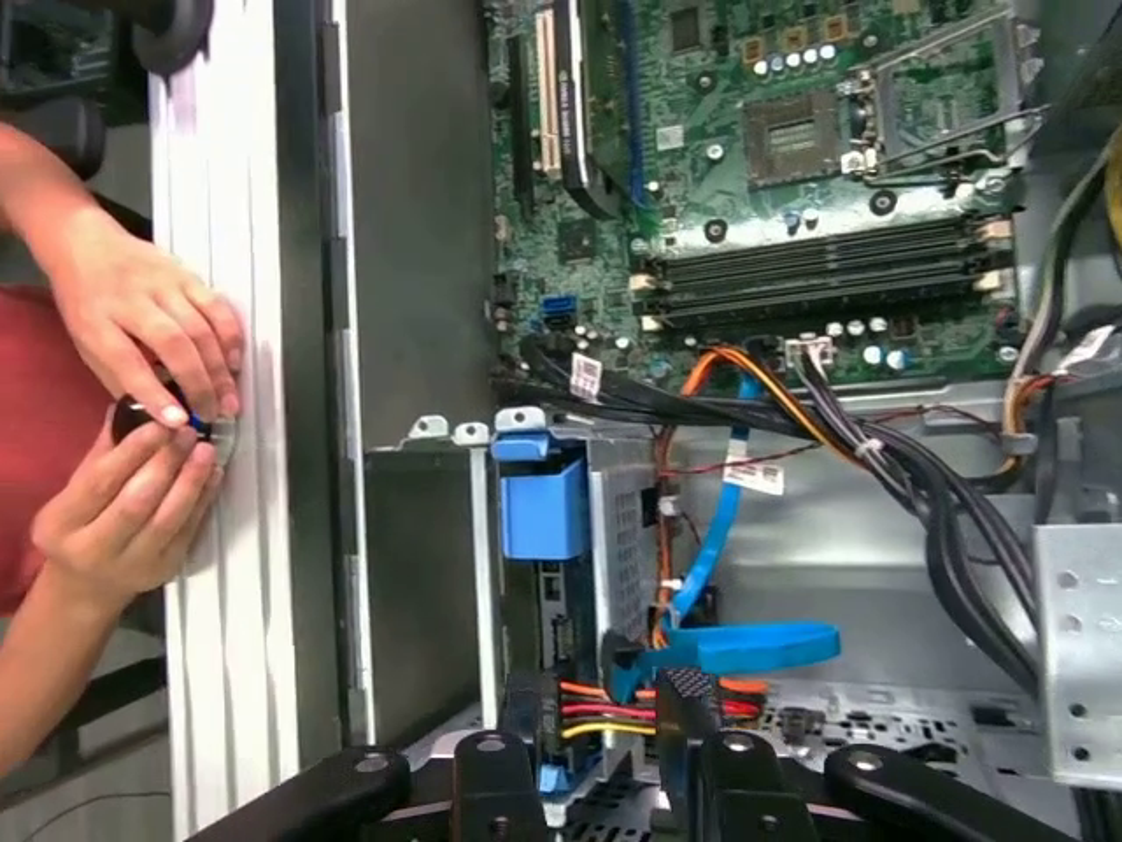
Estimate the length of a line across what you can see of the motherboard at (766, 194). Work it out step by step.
Actual span ~ 25.2 cm
Edges: (495, 194), (1017, 194)
Span in the image = 1017 - 495 = 522 px
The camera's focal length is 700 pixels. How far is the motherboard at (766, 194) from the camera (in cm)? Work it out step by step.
Distance from the camera = focal length * actual span / span in the image = 700 * 25.2 / 522 = 33.8 cm
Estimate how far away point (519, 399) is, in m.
0.365
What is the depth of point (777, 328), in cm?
32.4
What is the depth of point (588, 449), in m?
0.228
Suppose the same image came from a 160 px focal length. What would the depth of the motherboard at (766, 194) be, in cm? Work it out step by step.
Distance from the camera = focal length * actual span / span in the image = 160 * 25.2 / 522 = 7.7 cm
